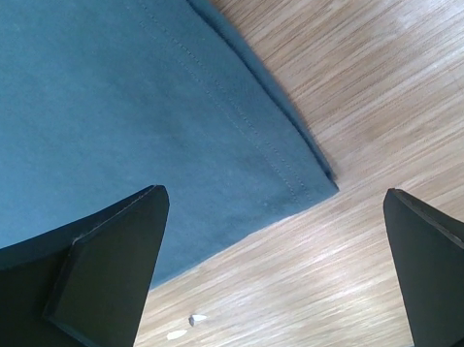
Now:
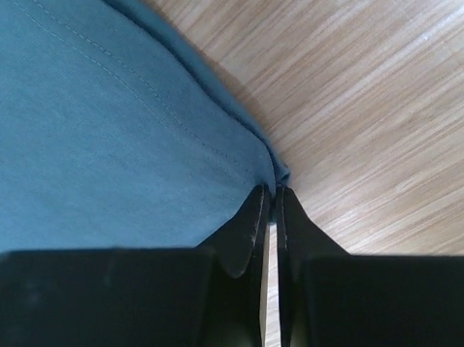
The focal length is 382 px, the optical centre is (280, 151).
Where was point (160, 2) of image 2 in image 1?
[239, 20]
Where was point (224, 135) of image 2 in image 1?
[270, 128]
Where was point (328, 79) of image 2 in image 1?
[358, 91]
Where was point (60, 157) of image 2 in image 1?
[130, 136]
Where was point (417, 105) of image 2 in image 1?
[425, 117]
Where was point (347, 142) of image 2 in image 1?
[366, 143]
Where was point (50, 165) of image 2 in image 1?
[120, 142]
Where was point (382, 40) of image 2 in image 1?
[403, 65]
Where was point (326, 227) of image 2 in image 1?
[341, 215]
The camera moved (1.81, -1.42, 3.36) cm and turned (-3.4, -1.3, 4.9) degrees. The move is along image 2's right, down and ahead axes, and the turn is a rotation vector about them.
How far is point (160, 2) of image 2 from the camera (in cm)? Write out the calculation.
Same point in image 1: (239, 20)
Lens distortion: small
Corrected for the turn = (239, 20) rotated by (3.4, 1.3, -4.9) degrees = (235, -2)
Parallax in x = 235 - 160 = 75 px
Pixels from centre = 235 - 280 = -45 px
Depth = (focal length · move right - pixels from centre · move ahead) / parallax = (382 · 1.81 - (-45) · 3.36) / 75 = (691.42 - (-151.2)) / 75 = 842.62 / 75 = 11.2 cm
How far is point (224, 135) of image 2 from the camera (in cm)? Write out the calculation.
Same point in image 1: (270, 128)
Lens distortion: small
Corrected for the turn = (270, 128) rotated by (3.4, 1.3, -4.9) degrees = (276, 106)
Parallax in x = 276 - 224 = 52 px
Pixels from centre = 276 - 280 = -4 px
Depth = (focal length · move right - pixels from centre · move ahead) / parallax = (382 · 1.81 - (-4) · 3.36) / 52 = (691.42 - (-13.44)) / 52 = 704.86 / 52 = 13.6 cm
